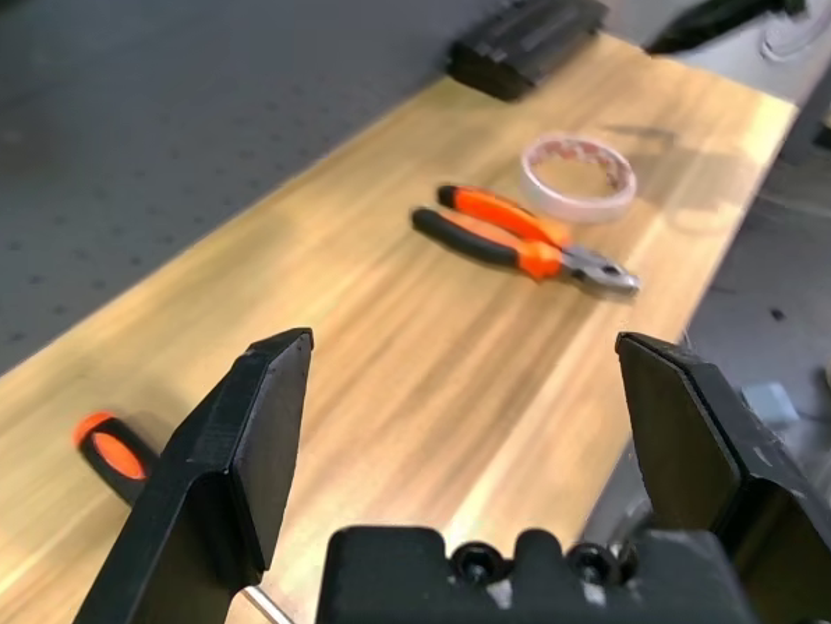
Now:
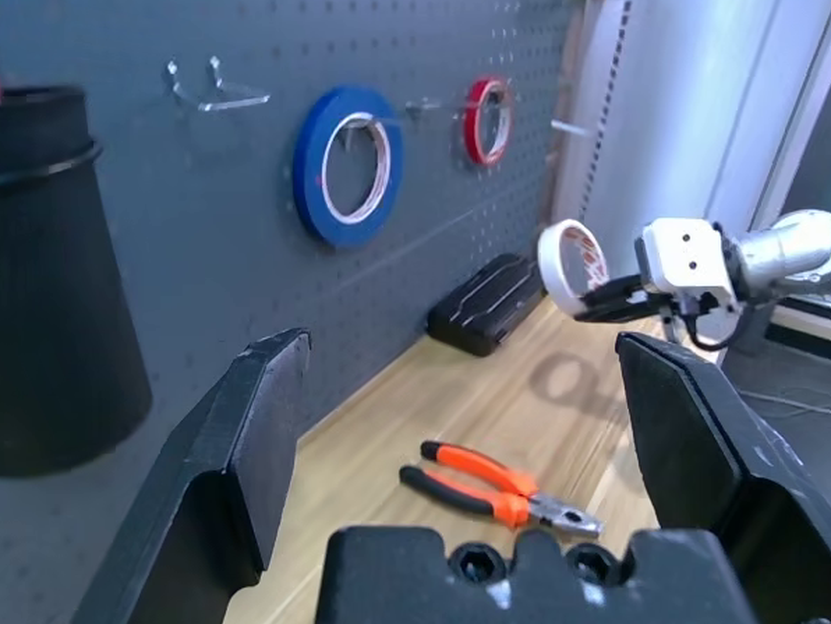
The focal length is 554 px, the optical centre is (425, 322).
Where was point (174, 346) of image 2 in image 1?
[114, 3]
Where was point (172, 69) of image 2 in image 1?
out of view
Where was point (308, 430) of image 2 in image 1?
[306, 170]
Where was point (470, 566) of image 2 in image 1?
on the gripper
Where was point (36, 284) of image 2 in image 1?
out of view
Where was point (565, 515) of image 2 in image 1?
[601, 269]
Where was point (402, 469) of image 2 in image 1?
[414, 213]
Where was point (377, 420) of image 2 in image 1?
[386, 163]
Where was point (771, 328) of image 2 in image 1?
[824, 133]
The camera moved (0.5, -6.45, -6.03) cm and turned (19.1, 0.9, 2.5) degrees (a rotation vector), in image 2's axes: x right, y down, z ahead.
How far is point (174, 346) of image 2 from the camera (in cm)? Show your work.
In image 1: (114, 3)
Lens distortion: small
Without the rotation = (114, 3) rotated by (-19.1, -0.9, -2.5) degrees = (131, 226)
Disparity in y = 226 - 346 = -120 px
Pixels from centre = 226 - 322 = -96 px
Depth = (focal length × move down - pixels from centre × move ahead) / disparity = (554 × (-6.45) - (-96) × (-6.03)) / (-120) = (-3573.3 - 578.88) / (-120) = -4152.18 / (-120) = 34.6 cm
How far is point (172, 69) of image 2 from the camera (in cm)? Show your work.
In image 1: out of view, so can't triangulate
Depth ≈ 28.5 cm
